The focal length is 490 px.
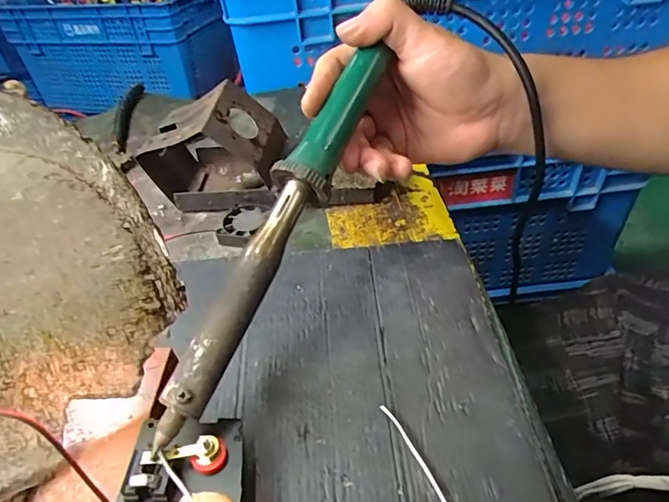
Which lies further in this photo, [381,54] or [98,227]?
[381,54]

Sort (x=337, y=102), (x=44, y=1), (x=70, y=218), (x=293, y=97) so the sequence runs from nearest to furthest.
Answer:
(x=70, y=218), (x=337, y=102), (x=293, y=97), (x=44, y=1)

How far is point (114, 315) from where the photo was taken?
0.780 feet

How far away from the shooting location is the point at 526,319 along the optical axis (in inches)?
18.36

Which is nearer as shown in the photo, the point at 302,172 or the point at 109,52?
the point at 302,172

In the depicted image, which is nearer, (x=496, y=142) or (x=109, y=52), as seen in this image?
(x=496, y=142)

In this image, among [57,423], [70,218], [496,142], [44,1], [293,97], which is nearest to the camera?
[70,218]

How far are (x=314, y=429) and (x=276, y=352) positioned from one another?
5.4cm

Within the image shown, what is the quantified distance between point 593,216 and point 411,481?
67.1 centimetres

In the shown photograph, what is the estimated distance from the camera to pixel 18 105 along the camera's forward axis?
0.16 m

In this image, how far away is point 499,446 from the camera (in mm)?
236

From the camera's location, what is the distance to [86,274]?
223 millimetres

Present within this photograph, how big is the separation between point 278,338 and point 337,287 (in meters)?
0.05

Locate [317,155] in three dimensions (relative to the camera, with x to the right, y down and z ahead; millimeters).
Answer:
(-9, -50, 261)

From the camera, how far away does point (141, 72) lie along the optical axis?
1.36 meters

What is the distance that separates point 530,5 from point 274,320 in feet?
1.55

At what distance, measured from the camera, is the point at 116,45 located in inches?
51.04

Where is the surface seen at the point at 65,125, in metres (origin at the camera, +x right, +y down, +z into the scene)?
(-0.097, -0.045, 0.179)

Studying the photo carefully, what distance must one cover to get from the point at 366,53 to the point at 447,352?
0.17 m

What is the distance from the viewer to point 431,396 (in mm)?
261

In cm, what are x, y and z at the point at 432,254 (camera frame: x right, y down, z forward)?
(6.7, 0.2, 33.8)

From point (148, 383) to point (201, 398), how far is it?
5.6 centimetres

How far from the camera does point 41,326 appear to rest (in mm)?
226
